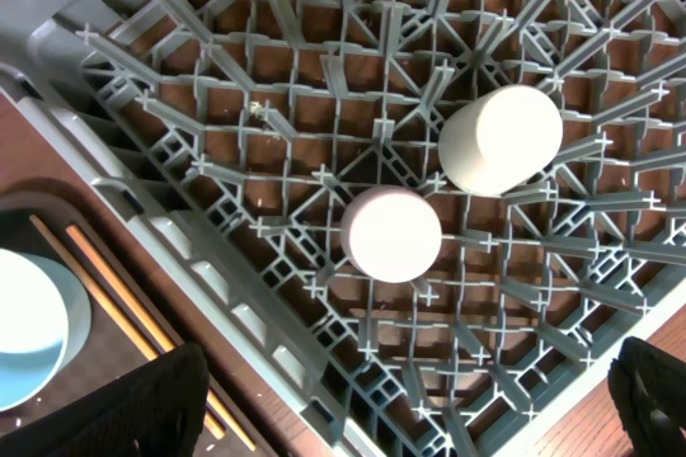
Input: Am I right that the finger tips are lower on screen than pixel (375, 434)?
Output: No.
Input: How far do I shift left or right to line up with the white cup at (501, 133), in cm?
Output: I'd say 6.0 centimeters to the right.
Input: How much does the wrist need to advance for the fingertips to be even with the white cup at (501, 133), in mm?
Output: It's 187 millimeters.
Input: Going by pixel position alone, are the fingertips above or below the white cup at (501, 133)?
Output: In the photo, the fingertips are below the white cup at (501, 133).
